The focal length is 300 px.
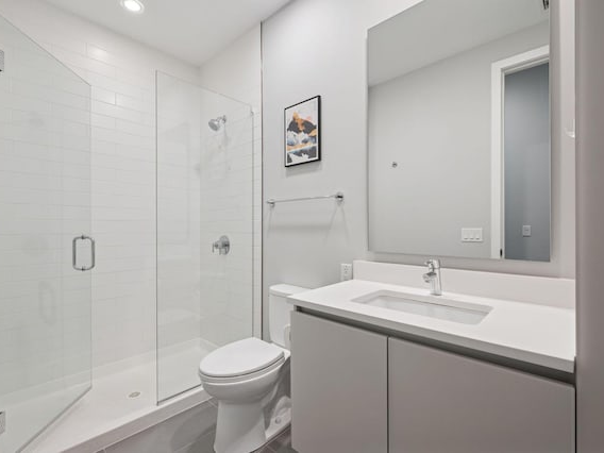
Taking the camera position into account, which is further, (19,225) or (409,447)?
(19,225)

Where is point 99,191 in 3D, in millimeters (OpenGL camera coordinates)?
(-1550, 264, -2252)

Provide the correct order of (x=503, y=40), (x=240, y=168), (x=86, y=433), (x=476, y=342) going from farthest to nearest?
1. (x=240, y=168)
2. (x=86, y=433)
3. (x=503, y=40)
4. (x=476, y=342)

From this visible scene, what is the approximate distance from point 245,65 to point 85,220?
5.51 ft

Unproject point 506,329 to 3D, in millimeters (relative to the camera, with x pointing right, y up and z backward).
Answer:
(600, -302, -903)

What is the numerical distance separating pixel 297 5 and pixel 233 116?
0.85 meters

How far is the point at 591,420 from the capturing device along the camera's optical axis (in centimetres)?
46

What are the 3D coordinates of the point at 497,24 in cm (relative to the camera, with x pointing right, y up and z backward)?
(81, 84, -127)

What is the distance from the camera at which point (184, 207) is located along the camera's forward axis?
2.18 meters

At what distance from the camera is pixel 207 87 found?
2776 millimetres

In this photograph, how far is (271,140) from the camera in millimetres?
2207

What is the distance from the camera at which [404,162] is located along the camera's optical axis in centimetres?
154

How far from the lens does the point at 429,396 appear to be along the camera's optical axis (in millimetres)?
903

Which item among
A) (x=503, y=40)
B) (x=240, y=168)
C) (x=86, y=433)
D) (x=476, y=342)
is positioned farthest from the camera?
(x=240, y=168)

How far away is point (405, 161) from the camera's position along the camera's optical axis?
60.3 inches

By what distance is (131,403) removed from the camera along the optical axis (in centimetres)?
188

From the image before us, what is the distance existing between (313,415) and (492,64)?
64.6 inches

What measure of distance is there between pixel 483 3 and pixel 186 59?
2.36 metres

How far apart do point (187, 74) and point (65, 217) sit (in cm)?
168

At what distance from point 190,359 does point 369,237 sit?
1.48m

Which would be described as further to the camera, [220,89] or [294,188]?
[220,89]

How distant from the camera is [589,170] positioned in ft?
1.55

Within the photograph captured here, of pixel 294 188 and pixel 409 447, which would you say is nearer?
pixel 409 447
